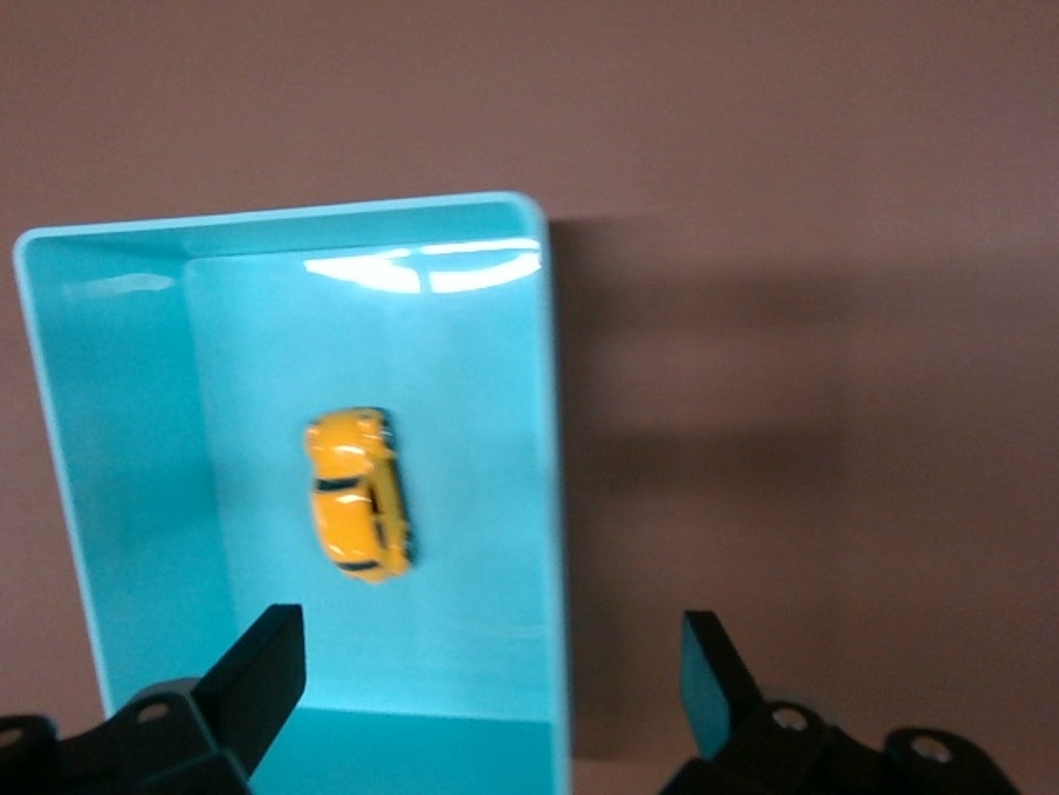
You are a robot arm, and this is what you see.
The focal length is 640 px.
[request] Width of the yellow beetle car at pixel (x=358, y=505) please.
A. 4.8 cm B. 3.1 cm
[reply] A
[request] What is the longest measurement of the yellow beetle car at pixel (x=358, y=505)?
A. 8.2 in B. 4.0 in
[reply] B
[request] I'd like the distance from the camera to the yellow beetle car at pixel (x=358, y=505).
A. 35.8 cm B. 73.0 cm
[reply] A
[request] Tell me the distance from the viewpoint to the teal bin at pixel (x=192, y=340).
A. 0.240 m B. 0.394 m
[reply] B
